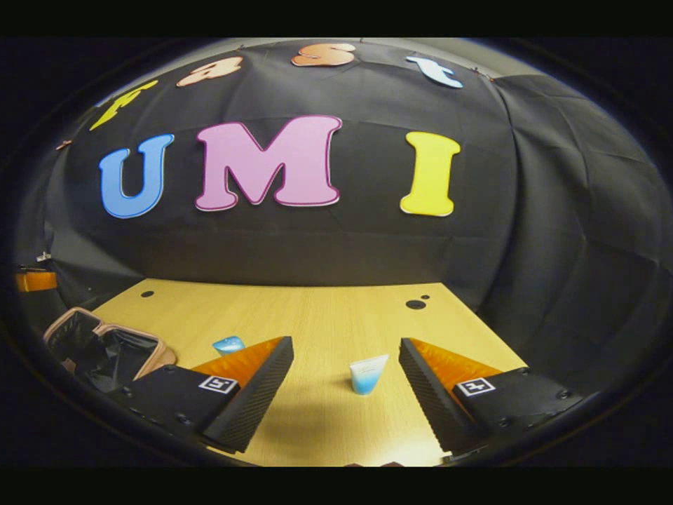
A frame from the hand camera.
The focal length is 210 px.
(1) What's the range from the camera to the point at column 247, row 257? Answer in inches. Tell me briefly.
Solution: 22.5 inches, roughly.
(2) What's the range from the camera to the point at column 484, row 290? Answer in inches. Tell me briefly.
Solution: 27.5 inches, roughly.
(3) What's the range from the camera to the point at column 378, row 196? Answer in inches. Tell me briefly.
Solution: 20.4 inches, roughly.
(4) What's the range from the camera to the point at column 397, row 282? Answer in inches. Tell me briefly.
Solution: 25.7 inches, roughly.
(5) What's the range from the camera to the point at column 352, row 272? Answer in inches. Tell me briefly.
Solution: 24.4 inches, roughly.
